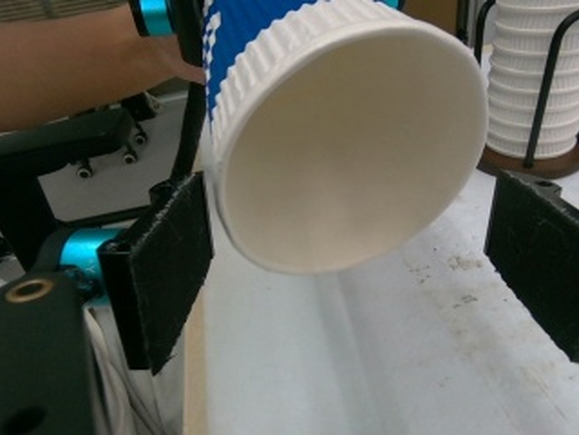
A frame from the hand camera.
1. Which of pixel (x=284, y=276) or pixel (x=140, y=84) is the shorter distance from the camera?
pixel (x=284, y=276)
2. Pixel (x=246, y=417) or pixel (x=26, y=227), farther from camera?
pixel (x=26, y=227)
3. Between pixel (x=261, y=379) and pixel (x=502, y=252), what's closest to the camera?
pixel (x=502, y=252)
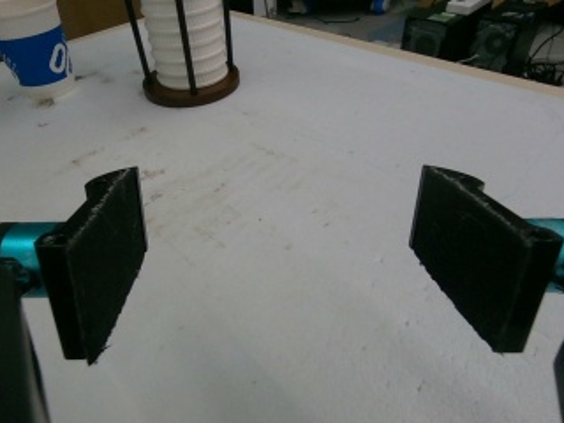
4. Which of pixel (x=265, y=319) or pixel (x=267, y=393) is the shorter distance from the camera?
pixel (x=267, y=393)
5. Pixel (x=513, y=342) or pixel (x=242, y=363), farther from camera?
pixel (x=242, y=363)
6. Between pixel (x=540, y=69) and pixel (x=281, y=203), what's closest to the camera?
pixel (x=281, y=203)
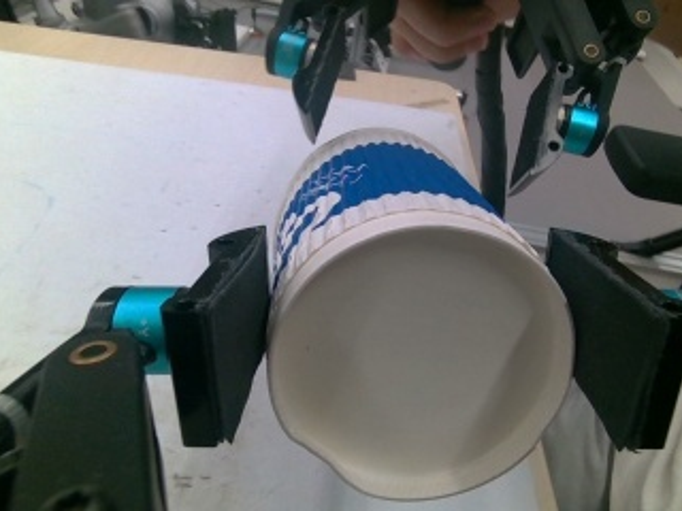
7. Which of pixel (x=254, y=45) or pixel (x=220, y=343) is the shorter distance from the camera?
pixel (x=220, y=343)
8. Pixel (x=527, y=422) or pixel (x=602, y=77), farther from camera?
pixel (x=602, y=77)
9. Between pixel (x=56, y=331) and pixel (x=9, y=177), what's closest to the camera?
pixel (x=56, y=331)
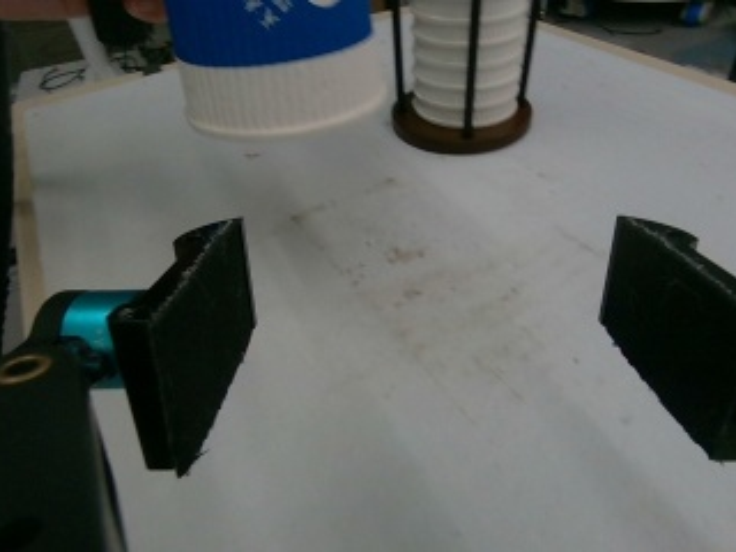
10. Which of pixel (x=580, y=256) or pixel (x=502, y=516) is the shorter distance from the camera?
pixel (x=502, y=516)
11. Pixel (x=532, y=242) or pixel (x=465, y=507), farther from camera?
pixel (x=532, y=242)
12. Between pixel (x=279, y=353) and pixel (x=83, y=265), what's closest to the camera?
pixel (x=279, y=353)
